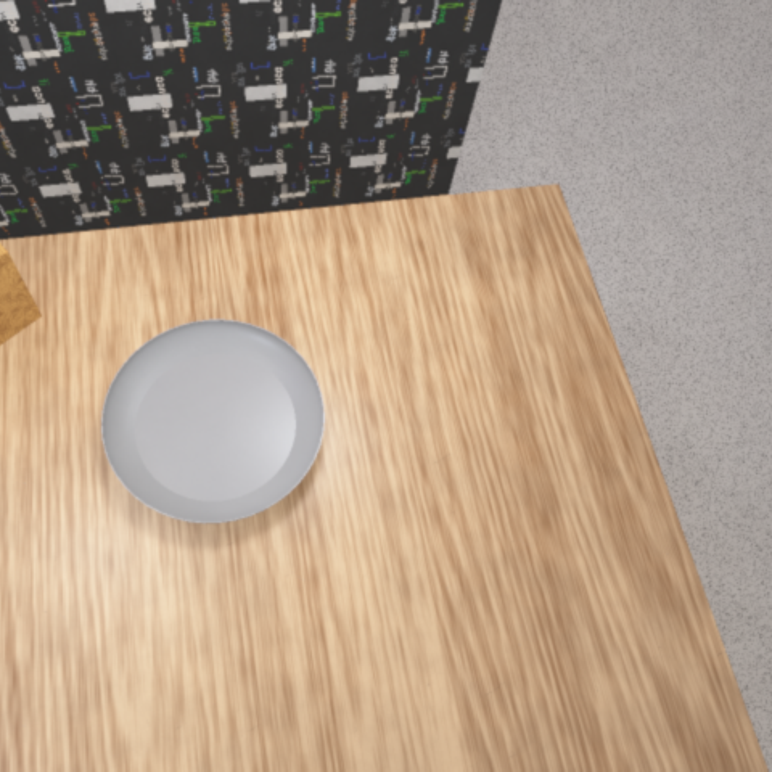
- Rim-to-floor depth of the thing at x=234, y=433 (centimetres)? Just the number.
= 2.5
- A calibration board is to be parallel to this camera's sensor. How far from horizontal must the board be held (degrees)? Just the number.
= 27
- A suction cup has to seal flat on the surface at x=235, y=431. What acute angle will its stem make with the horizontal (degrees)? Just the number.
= 90
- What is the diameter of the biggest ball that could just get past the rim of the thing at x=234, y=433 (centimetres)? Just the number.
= 23.4
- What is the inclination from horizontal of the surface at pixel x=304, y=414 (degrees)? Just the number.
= 28
